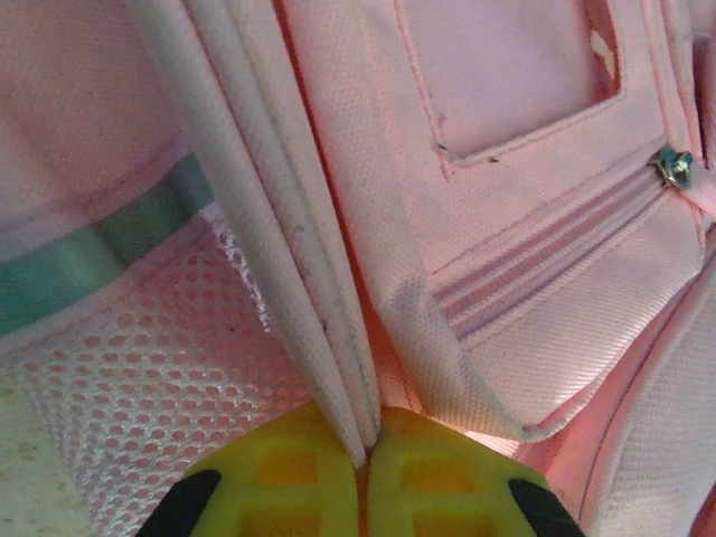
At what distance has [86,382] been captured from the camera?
86mm

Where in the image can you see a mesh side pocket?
(145,336)

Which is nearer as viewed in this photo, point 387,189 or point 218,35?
point 218,35

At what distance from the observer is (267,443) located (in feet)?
0.23

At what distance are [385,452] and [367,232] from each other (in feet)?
0.13

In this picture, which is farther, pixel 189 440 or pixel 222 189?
pixel 189 440

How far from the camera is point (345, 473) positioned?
0.06 m

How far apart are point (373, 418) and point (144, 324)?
0.05 meters

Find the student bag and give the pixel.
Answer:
[503,168]

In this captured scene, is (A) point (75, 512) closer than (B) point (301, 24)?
No

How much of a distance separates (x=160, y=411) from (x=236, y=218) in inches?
1.89

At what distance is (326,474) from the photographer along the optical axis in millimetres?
63

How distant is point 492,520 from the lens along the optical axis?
0.183 ft

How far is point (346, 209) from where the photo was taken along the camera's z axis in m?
0.09

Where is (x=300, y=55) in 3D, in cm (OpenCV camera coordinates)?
(-1.1, -3.9, 7.9)

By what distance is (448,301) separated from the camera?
0.11 metres

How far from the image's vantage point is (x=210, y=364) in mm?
94

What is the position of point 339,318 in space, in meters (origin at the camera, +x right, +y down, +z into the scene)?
(-0.003, 0.009, 0.075)
